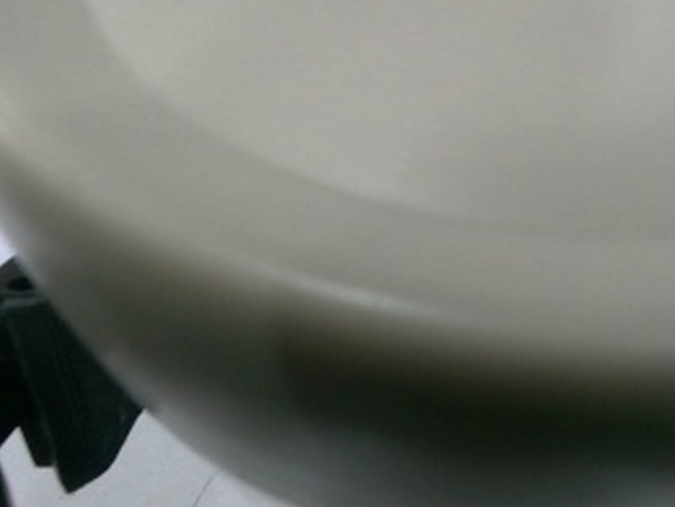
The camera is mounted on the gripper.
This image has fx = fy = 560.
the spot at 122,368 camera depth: 8.3 centimeters
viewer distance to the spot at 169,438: 18.5 centimeters
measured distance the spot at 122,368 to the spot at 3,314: 1.6 centimeters
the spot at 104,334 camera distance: 8.2 centimeters
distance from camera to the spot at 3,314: 7.5 centimeters
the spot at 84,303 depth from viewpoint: 8.2 centimeters
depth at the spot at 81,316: 8.2 centimeters
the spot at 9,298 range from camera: 7.6 centimeters
